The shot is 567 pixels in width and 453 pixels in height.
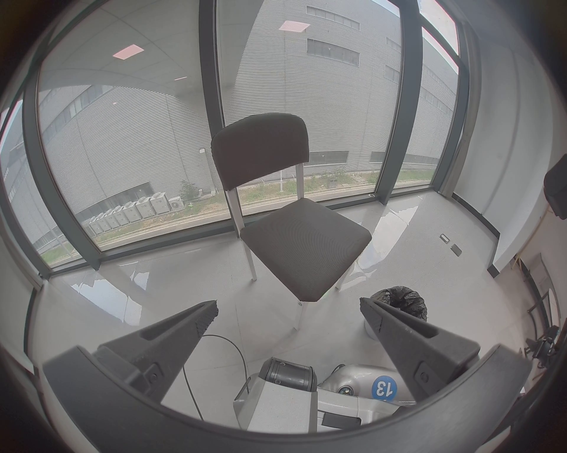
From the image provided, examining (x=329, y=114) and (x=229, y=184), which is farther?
(x=329, y=114)

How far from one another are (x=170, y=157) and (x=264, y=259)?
88.2 centimetres

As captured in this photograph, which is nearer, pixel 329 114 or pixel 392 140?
pixel 329 114

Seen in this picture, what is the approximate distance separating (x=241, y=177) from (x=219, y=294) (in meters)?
0.677

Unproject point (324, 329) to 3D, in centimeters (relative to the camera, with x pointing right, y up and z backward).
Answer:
(20.2, -50.7, -66.2)

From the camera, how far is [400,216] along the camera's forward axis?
4.351ft

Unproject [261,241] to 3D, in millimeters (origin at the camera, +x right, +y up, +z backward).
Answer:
(-77, -47, -511)

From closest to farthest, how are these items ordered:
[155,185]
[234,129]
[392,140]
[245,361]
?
[234,129] → [245,361] → [155,185] → [392,140]

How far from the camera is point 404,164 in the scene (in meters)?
1.395

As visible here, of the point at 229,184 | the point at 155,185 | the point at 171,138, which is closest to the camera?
the point at 229,184

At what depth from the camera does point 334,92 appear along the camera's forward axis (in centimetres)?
79.9

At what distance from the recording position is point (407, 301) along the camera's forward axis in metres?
0.525

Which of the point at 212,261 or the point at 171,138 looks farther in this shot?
the point at 212,261

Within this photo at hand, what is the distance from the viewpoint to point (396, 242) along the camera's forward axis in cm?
107.1

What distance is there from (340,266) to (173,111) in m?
1.103

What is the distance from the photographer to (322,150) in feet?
3.490

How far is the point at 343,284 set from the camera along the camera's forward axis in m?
0.846

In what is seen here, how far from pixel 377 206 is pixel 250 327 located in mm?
1565

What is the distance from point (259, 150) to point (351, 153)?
1025 mm

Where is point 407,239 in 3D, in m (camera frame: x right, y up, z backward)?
(1.065, -0.095, -1.097)

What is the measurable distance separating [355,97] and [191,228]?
1608mm

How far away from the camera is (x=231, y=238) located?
111.3cm

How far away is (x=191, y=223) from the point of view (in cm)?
107.7
